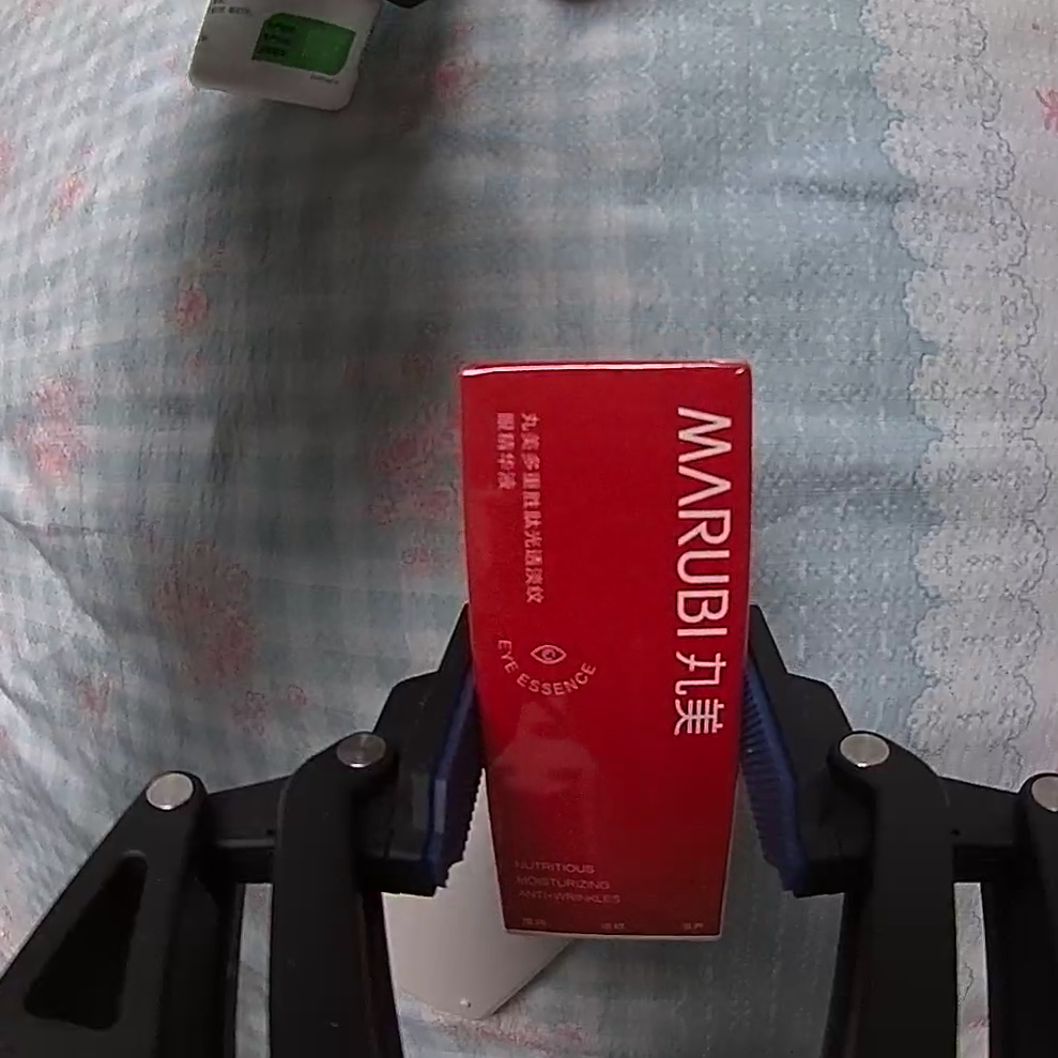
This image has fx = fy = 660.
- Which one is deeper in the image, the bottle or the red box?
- That's the bottle.
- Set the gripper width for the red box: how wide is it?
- It's about 4.0cm across.
